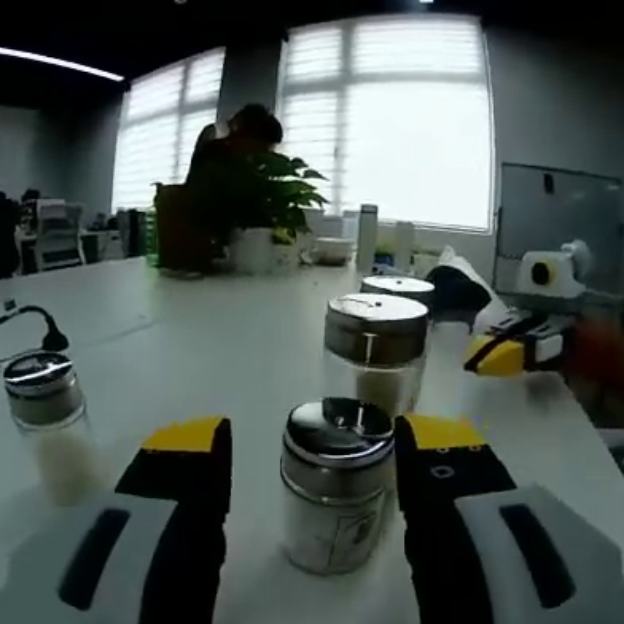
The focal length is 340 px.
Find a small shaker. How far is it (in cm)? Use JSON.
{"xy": [339, 438], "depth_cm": 10.9}
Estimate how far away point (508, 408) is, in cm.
27.6
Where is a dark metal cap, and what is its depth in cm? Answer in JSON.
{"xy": [371, 330], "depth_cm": 15.7}
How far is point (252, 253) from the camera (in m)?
0.909
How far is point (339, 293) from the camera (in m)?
0.769
